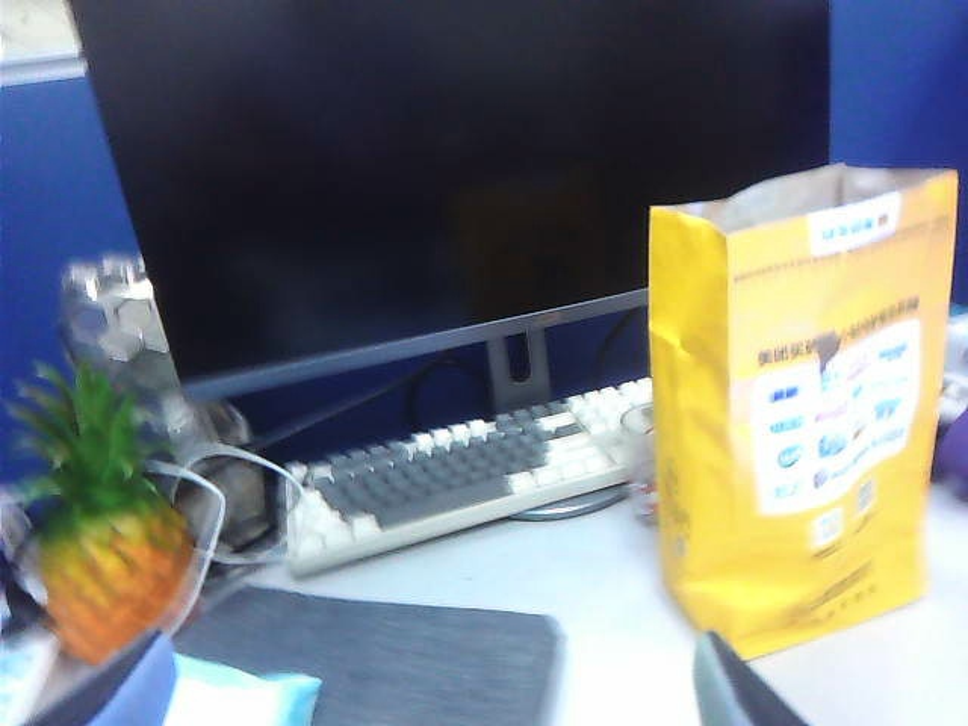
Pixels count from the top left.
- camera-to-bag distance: 36.9 cm
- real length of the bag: 29.8 cm
